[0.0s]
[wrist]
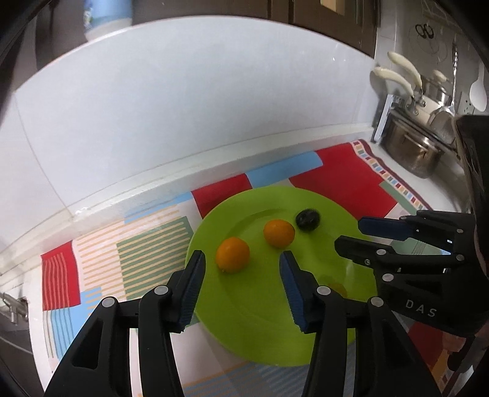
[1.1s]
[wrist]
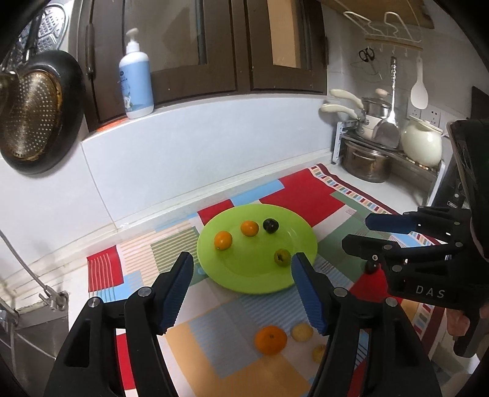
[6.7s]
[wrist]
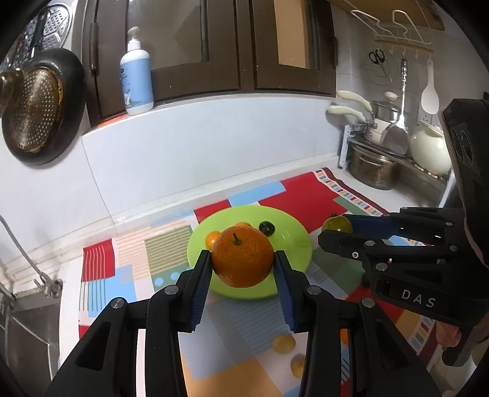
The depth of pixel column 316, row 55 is 0.433 m.
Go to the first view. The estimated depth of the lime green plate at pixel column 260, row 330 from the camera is 0.143 m.
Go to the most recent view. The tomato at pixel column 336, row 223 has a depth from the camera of 0.141 m.
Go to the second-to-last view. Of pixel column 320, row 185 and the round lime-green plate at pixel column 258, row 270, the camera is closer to the round lime-green plate at pixel column 258, row 270.
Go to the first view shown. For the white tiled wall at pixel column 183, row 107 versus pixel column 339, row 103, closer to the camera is the white tiled wall at pixel column 183, row 107.
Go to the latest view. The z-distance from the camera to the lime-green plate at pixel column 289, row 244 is 0.324 m.
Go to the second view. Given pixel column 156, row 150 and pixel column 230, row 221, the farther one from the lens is pixel column 230, row 221.
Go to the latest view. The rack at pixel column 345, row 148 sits 0.545 m from the camera.
